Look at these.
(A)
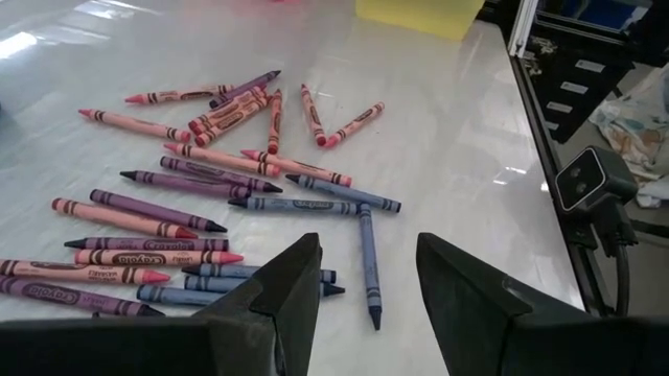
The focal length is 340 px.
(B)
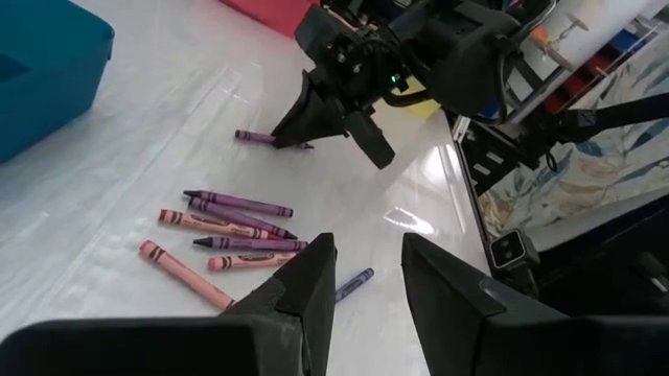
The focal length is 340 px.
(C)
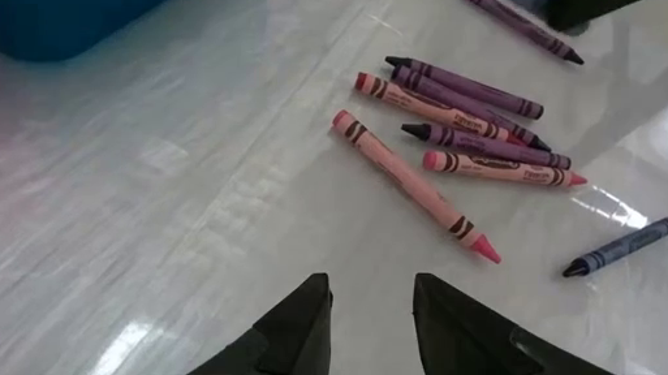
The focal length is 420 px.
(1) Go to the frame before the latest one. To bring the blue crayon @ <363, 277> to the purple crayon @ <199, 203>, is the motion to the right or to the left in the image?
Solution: Left
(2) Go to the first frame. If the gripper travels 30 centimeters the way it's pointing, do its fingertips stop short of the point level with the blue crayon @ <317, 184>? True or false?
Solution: False
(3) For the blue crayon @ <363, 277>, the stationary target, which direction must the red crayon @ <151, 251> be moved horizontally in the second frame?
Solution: Right
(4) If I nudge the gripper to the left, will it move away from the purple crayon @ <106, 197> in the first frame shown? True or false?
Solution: False
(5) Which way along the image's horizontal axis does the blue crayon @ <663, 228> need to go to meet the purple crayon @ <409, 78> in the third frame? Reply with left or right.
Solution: Left
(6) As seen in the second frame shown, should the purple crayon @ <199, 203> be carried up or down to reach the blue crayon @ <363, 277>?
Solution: Down
